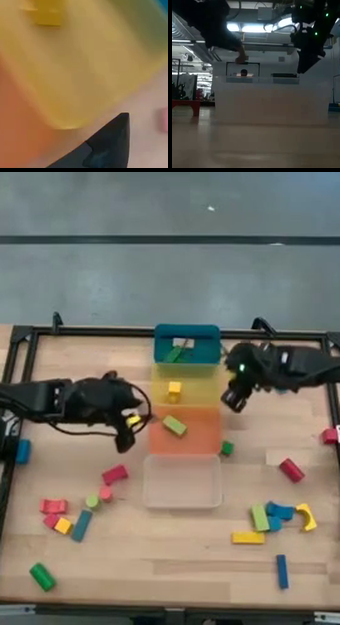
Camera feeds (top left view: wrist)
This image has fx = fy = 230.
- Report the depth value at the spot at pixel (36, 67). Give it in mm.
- 252 mm
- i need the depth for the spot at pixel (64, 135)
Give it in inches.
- 9.3 in
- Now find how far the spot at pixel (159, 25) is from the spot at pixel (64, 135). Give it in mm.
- 141 mm
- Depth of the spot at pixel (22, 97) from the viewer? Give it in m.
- 0.247 m
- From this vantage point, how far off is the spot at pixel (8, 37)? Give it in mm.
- 259 mm
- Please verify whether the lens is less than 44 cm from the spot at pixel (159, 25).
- yes
